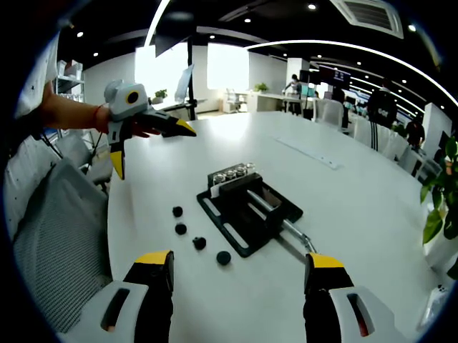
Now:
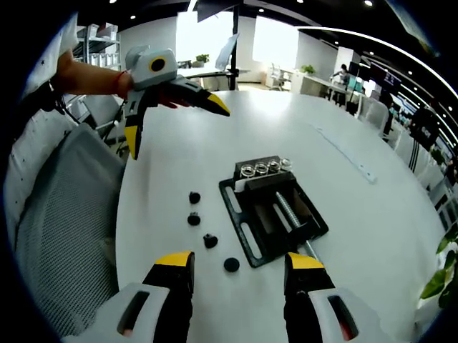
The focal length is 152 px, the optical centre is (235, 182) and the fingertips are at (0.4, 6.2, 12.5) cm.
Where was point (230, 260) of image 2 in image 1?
[222, 254]
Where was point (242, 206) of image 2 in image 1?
[220, 209]
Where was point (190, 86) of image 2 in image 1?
[160, 114]
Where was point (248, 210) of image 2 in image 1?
[226, 211]
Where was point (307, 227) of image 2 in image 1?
[280, 210]
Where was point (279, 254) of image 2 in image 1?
[266, 241]
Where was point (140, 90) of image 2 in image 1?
[119, 121]
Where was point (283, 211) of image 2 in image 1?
[256, 205]
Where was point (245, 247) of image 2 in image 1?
[232, 241]
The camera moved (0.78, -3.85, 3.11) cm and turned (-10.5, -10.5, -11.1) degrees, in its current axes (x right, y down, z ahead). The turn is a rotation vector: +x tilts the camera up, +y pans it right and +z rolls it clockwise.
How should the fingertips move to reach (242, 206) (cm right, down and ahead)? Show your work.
Match in image 1: (220, 209)
Lens distortion: small
Without the rotation = (220, 209) rotated by (10.5, 10.5, 11.1) degrees = (246, 180)
Parallax in y = 180 - 206 = -26 px
Pixels from centre = 180 - 182 = -2 px
Depth = (focal length × move down - pixels from centre × move ahead) / parallax = (152 × (-3.85) - (-2) × 3.11) / (-26) = (-585.2 - (-6.22)) / (-26) = -578.98 / (-26) = 22.3 cm
Right of the camera = (x - centre x) × depth / focal length = (242 - 235) × 22.3 / 152 = 1.0 cm
Down from the camera = (y - centre y) × depth / focal length = (206 - 182) × 22.3 / 152 = 3.5 cm
Offset = (right, down, depth) - fingertips = (1.0, 3.5, 22.3) - (0.4, 6.2, 12.5) = (0.6, -2.7, 9.8) cm
Between the fingers? no
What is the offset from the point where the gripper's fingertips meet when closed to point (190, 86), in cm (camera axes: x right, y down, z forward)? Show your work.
Match in image 1: (160, 114)
Lens distortion: too large to triangulate
Estimated depth ≈ 20.5 cm
Right of the camera ≈ -7.4 cm
Down from the camera ≈ -15.9 cm
Offset = (right, down, depth) - fingertips = (-7.4, -15.9, 20.5) - (0.4, 6.2, 12.5) = (-7.8, -22.1, 8.0) cm
Between the fingers? no
